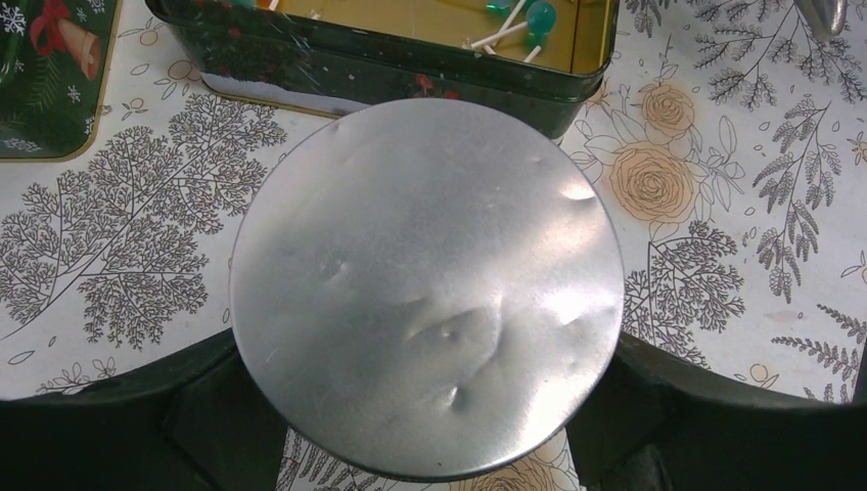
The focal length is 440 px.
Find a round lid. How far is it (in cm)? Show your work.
Location: (425, 285)
Edge pixels: (270, 176), (583, 399)
Span in pixels = sqrt((583 - 270)**2 + (399 - 176)**2) = 384 px
Actual span ~ 7.9 cm
Depth = focal length * actual span / span in pixels = 440 * 7.9 / 384 = 9.1 cm
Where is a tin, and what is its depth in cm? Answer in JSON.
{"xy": [299, 61], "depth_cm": 16.7}
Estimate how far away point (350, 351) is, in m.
0.083
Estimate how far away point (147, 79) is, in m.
0.200
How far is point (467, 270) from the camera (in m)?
0.089
